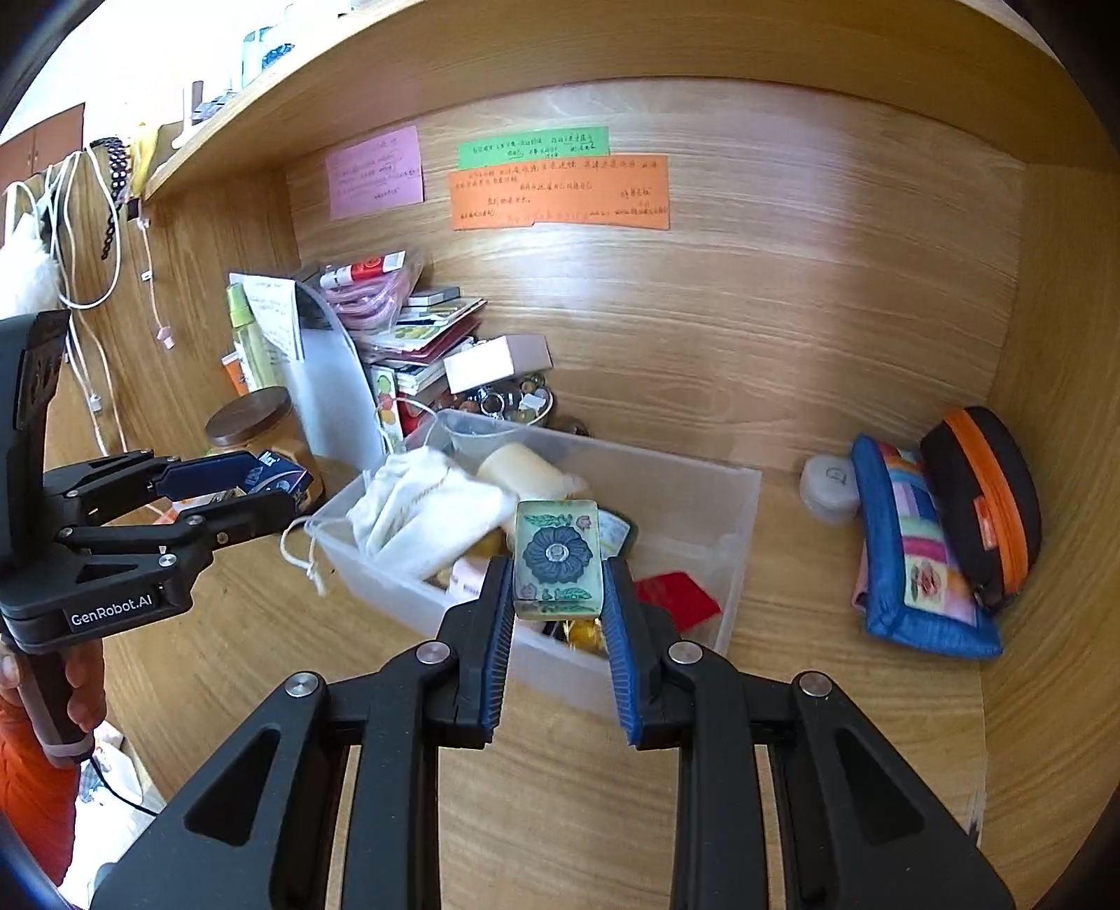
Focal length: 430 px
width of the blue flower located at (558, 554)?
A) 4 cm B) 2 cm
B) 2 cm
